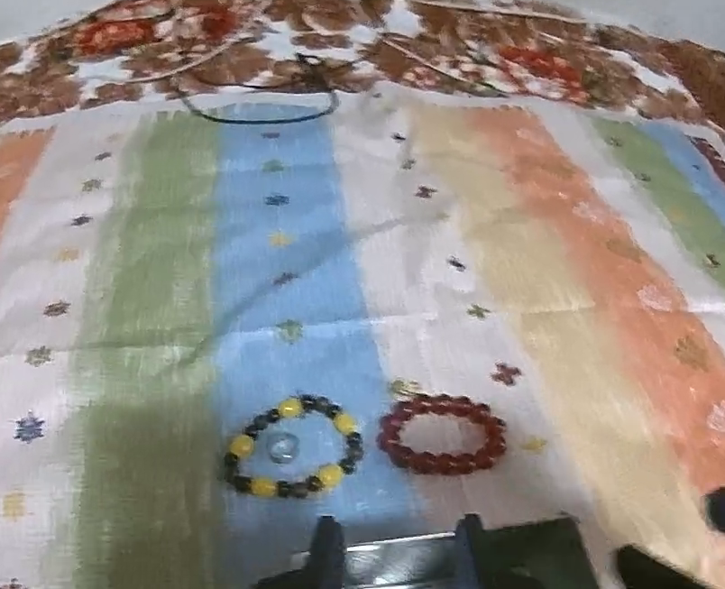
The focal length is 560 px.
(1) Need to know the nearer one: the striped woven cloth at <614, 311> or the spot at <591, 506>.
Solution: The spot at <591, 506>.
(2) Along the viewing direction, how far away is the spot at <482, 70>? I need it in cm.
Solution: Approximately 79.3 centimetres.
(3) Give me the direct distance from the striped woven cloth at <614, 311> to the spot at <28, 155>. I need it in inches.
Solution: Approximately 25.4 inches.
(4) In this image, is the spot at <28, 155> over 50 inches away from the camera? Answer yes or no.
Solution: No.
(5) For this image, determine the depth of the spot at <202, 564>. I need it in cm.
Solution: Approximately 26.1 centimetres.
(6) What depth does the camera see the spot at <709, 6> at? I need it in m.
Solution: Approximately 0.920 metres.
